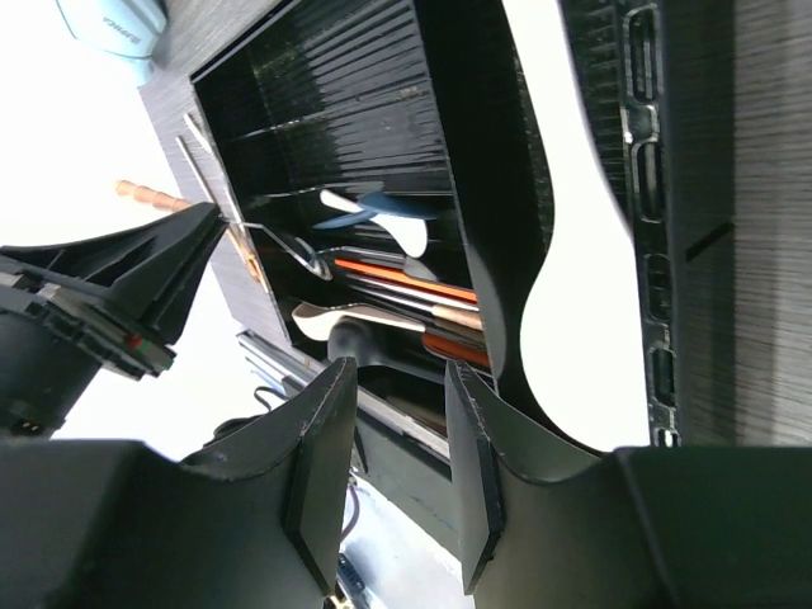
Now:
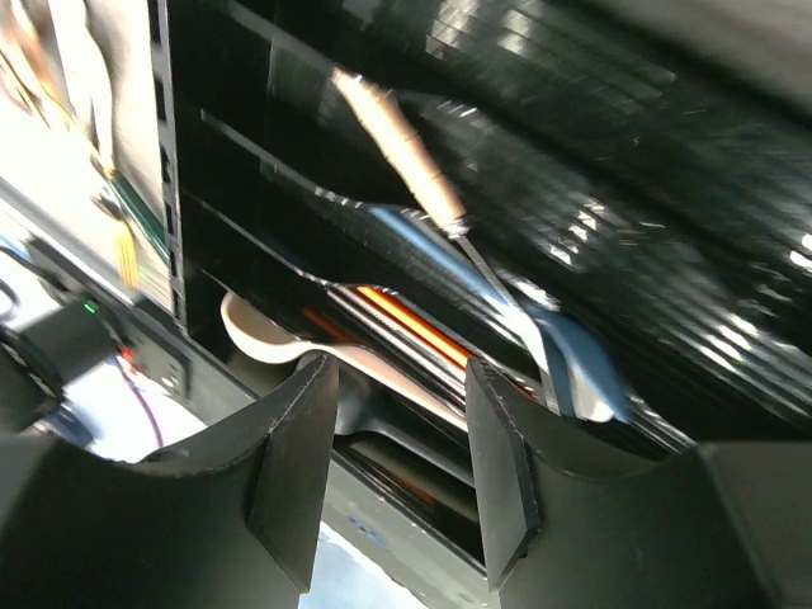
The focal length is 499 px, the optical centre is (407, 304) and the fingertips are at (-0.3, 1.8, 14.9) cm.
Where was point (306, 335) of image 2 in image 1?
[334, 308]
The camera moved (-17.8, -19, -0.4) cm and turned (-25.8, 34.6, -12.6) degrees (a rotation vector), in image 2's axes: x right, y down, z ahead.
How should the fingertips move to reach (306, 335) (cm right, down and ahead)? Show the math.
Match in image 1: (334, 308)
Lens distortion: small
With the camera's turn undone = (334, 308) rotated by (25.8, -34.6, 12.6) degrees = (-69, -60)
Parallax in y = -60 - 335 = -395 px
Pixels from centre = -60 - 304 = -364 px
Depth = (focal length * move down - pixels from centre * move ahead) / parallax = (499 * (-19) - (-364) * (-0.4)) / (-395) = (-9481 - 145.6) / (-395) = -9626.6 / (-395) = 24.4 cm
Right of the camera = (x - centre x) * depth / focal length = (306 - 407) * 24.4 / 499 = -4.9 cm
Down from the camera = (y - centre y) * depth / focal length = (335 - 304) * 24.4 / 499 = 1.5 cm
Offset = (right, down, depth) - fingertips = (-4.9, 1.5, 24.4) - (-0.3, 1.8, 14.9) = (-4.6, -0.3, 9.5) cm
Is that point where the fingertips would close? no
